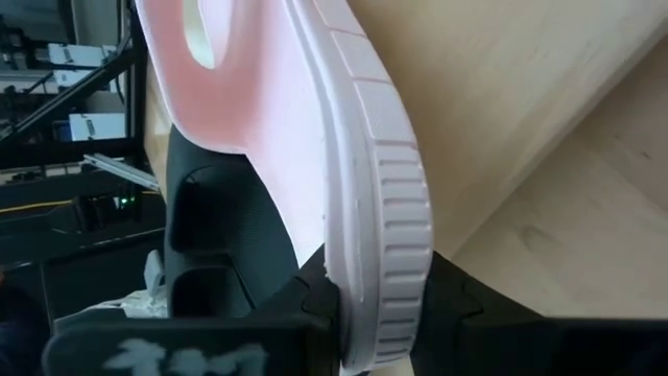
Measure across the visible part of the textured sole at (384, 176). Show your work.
Real span ≈ 2.2 cm
Edges: (328, 185), (423, 171)
Span in the image = sqrt((423 - 328)^2 + (185 - 171)^2) = 96 px
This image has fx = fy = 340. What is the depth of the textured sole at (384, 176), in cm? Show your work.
Distance = focal length * real span / span in the image = 340 * 2.2 / 96 = 7.8 cm
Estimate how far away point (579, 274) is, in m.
0.14
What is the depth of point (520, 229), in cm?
15.1
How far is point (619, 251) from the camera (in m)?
0.12
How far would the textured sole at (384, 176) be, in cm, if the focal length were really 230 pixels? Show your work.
Distance = focal length * real span / span in the image = 230 * 2.2 / 96 = 5.3 cm
